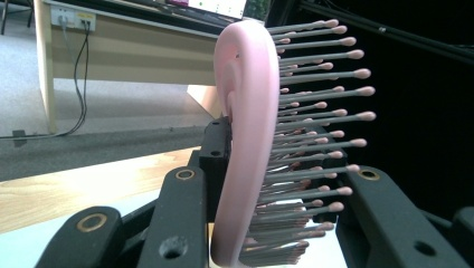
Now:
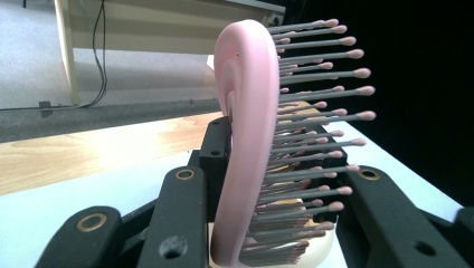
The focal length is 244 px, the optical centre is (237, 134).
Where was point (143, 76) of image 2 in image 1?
[124, 104]
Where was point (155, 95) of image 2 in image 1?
[136, 123]
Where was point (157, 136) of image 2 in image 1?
[139, 172]
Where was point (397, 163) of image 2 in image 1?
hidden
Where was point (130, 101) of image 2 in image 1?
[109, 129]
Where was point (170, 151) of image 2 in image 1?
[151, 186]
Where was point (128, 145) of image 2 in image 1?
[111, 182]
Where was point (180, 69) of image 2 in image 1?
[161, 97]
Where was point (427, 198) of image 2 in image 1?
hidden
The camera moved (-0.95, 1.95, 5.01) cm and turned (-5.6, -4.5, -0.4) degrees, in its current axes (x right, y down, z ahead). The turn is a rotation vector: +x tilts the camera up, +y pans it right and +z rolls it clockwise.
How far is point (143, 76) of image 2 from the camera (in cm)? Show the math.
Match in image 1: (124, 104)
Lens distortion: small
Corrected for the turn = (124, 104) rotated by (5.6, 4.5, 0.4) degrees = (145, 80)
Parallax in y = 80 - 76 = 4 px, too small to triangulate
Depth ≈ 180.9 cm
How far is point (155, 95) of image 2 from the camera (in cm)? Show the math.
Match in image 1: (136, 123)
Lens distortion: small
Corrected for the turn = (136, 123) rotated by (5.6, 4.5, 0.4) degrees = (157, 99)
Parallax in y = 99 - 95 = 4 px, too small to triangulate
Depth ≈ 166.4 cm
